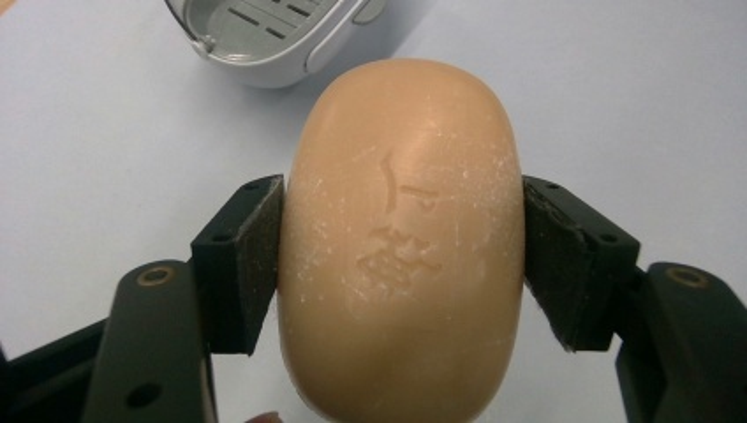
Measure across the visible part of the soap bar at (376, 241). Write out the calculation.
Physical size ~ 5.7 cm
Edges: (281, 241), (524, 241)
Apparent size = 524 - 281 = 243 px
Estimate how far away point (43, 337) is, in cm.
19.8
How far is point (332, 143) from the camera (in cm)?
8.7
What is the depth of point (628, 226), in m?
0.203
